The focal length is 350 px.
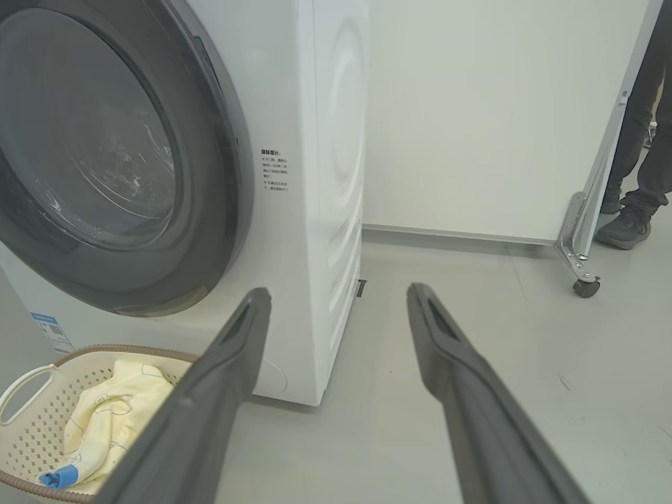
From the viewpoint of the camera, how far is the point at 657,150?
105.7 centimetres

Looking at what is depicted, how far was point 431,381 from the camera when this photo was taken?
0.090 metres

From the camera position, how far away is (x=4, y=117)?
1.481ft

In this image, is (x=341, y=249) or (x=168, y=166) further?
(x=341, y=249)

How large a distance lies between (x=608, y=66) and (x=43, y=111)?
1115mm

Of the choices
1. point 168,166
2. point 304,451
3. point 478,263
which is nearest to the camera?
point 168,166

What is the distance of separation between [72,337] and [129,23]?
60.1 centimetres

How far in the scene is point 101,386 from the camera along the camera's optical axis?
54.7 centimetres

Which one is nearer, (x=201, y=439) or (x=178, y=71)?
(x=201, y=439)

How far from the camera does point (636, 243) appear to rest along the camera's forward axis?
113.9cm

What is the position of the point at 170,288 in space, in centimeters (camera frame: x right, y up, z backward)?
(-22.1, -4.8, -46.8)

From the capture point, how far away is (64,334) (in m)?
0.668

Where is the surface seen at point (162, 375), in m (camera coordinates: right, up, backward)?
(-0.277, -0.197, -0.558)

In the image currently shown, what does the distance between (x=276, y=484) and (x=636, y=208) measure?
1367 millimetres

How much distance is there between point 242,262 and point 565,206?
93.6 centimetres

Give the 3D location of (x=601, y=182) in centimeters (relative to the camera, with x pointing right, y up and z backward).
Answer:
(72.1, 18.9, -92.7)

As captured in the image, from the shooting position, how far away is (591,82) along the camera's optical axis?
2.665 feet

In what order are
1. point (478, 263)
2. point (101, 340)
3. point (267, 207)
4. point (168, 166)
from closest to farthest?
point (267, 207) → point (168, 166) → point (101, 340) → point (478, 263)

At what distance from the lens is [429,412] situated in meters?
0.619

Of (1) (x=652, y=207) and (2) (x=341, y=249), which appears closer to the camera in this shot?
(2) (x=341, y=249)

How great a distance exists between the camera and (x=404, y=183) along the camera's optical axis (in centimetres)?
101.7

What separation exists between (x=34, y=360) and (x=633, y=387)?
123.2 centimetres

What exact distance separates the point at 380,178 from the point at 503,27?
0.461 m
